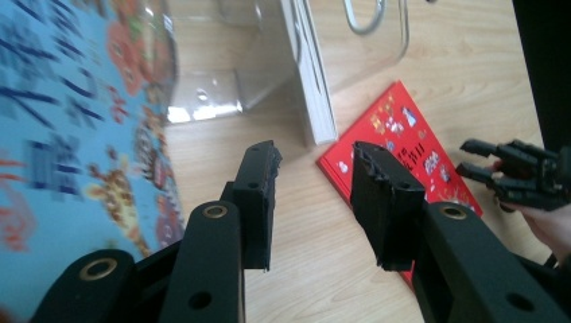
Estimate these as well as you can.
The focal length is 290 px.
Query: Which of these two is further from the camera: the point at x=31, y=160, the point at x=373, y=53?
Result: the point at x=373, y=53
Query: Work out which of the blue book @ x=61, y=133 and the point at x=411, y=158 is closer to the camera.
Result: the blue book @ x=61, y=133
Query: How far from the camera would you say the point at x=46, y=265 is? In metres, please.
Result: about 0.099 m
Query: Taking the point at x=92, y=193 as the closer one, how much farther is the point at x=481, y=58? In metres, please.
Result: about 0.372 m
